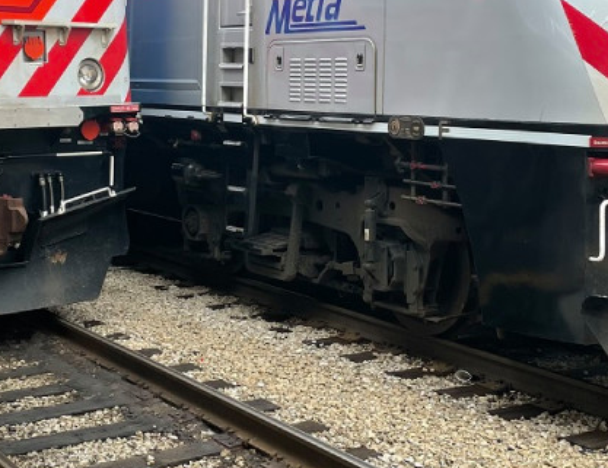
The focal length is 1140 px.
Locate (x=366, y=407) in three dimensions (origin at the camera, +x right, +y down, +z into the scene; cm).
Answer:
(33, 92, 632)

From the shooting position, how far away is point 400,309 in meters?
7.44

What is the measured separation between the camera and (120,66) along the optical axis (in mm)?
7839

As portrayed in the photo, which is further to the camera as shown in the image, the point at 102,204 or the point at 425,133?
the point at 102,204

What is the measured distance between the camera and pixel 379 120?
273 inches

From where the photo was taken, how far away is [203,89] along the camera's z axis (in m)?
8.53

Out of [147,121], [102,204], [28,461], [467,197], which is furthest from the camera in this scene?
[147,121]

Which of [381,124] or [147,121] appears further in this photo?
[147,121]

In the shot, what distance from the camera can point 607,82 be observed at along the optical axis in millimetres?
5718

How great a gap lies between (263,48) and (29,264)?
7.15 feet

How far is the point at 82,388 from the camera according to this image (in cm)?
656

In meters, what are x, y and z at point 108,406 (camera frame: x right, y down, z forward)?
(-1.06, 0.92, 6.21)

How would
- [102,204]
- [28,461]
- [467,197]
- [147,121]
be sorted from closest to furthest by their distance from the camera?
[28,461] → [467,197] → [102,204] → [147,121]

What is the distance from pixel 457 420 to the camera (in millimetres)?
6144

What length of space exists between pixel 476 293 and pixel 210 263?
3.36m

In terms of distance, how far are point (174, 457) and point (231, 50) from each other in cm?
367

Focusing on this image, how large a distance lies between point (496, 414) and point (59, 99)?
346cm

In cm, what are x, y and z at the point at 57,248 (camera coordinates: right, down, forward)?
(-166, 10, 765)

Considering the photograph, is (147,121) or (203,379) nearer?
(203,379)

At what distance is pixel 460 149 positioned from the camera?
6.46 meters

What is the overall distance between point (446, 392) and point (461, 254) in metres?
0.90

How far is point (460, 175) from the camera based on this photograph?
21.3 ft

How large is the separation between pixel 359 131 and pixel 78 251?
2178 millimetres
